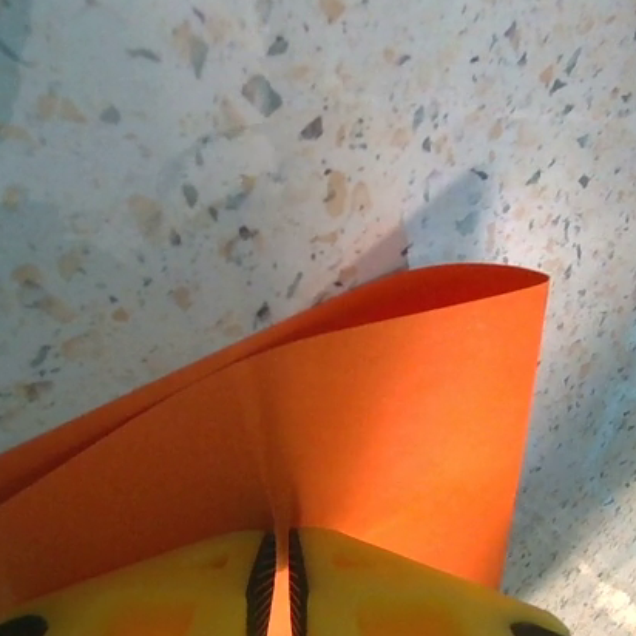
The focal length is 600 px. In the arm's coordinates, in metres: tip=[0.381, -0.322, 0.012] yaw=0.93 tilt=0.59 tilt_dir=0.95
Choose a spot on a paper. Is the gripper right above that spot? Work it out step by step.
Paper: at (392, 411)
Spot straight below the gripper: (276, 553)
Offset right in the image ≈ 0.017 m
Offset up in the image ≈ 0.022 m
Image right, in the arm's axes = (cos(yaw), sin(yaw)) = (cos(0.93), sin(0.93)) = (0.598, 0.802)
Image up, in the arm's axes = (-sin(yaw), cos(yaw)) = (-0.802, 0.598)
Move = offset right × image right + offset up × image up = 0.017 × (0.598, 0.802) + 0.022 × (-0.802, 0.598) = (-0.007, 0.027) m
Goal = tip + move = (0.381, -0.322) + (-0.007, 0.027) = (0.374, -0.295) m
Length of the move = √((-0.007)² + 0.027²) = 0.028 m
Lined up (within 0.02 m)? 0.028 ≥ 0.02, so no
